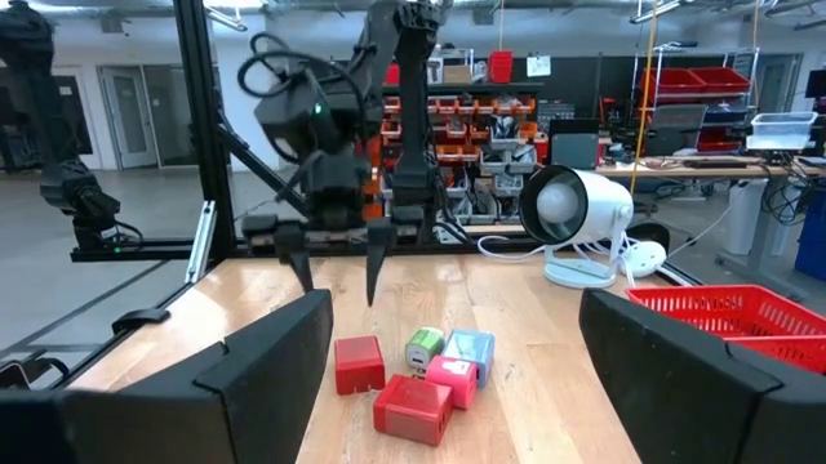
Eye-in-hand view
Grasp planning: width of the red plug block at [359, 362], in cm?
Roughly 4.2 cm
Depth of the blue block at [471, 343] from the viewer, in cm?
Roughly 41.0 cm
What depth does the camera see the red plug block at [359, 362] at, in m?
Roughly 0.384 m
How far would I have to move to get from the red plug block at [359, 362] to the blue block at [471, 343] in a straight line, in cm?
Roughly 11.1 cm
